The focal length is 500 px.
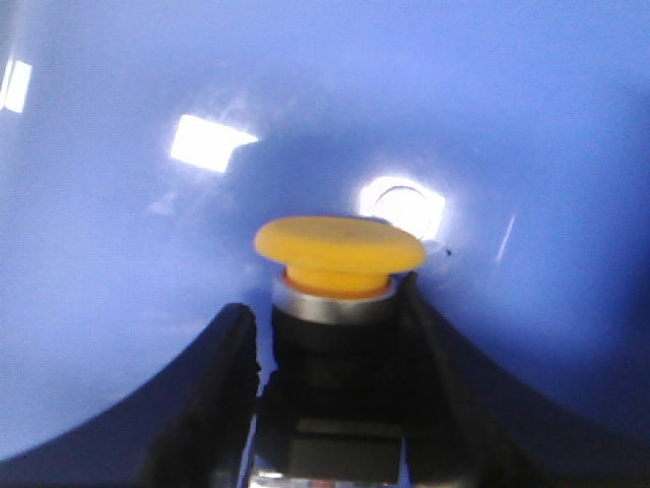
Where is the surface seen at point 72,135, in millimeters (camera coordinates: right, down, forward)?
(-60, -21, 120)

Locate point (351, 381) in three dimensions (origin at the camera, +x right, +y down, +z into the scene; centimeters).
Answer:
(0.6, 3.4, 10.7)

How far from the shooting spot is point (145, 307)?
0.127 m

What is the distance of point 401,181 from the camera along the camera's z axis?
0.403 ft

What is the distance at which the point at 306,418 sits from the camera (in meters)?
0.103

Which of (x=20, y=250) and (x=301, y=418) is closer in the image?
(x=301, y=418)

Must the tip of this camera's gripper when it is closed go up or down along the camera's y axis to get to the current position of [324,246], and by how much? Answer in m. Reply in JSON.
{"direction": "up", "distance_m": 0.028}

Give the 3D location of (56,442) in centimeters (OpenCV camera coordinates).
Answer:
(-3.3, 2.7, 6.1)

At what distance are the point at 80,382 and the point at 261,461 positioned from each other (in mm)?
54

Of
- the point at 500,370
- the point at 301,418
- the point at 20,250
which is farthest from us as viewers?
the point at 20,250

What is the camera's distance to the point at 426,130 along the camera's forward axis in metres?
0.120

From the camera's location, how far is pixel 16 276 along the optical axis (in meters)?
0.124

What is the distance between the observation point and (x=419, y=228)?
0.409 feet

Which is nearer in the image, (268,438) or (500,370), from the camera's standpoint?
(500,370)

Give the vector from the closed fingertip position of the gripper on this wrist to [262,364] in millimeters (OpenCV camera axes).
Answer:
(-16, 3, 11)

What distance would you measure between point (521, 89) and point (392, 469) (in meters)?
0.089

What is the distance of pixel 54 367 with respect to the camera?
0.127 metres

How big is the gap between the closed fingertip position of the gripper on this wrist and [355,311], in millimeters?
20

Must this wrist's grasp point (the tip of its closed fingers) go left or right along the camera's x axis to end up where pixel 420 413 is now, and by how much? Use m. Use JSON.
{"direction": "right", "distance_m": 0.019}

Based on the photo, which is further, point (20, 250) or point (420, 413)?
point (20, 250)

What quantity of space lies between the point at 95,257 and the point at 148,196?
20mm

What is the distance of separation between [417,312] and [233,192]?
0.174ft

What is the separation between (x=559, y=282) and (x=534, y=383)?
27 mm

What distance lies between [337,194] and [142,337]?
0.200ft

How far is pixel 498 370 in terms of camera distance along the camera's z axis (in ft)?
0.268

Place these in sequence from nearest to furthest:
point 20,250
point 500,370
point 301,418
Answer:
1. point 500,370
2. point 301,418
3. point 20,250

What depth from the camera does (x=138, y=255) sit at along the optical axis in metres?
0.125
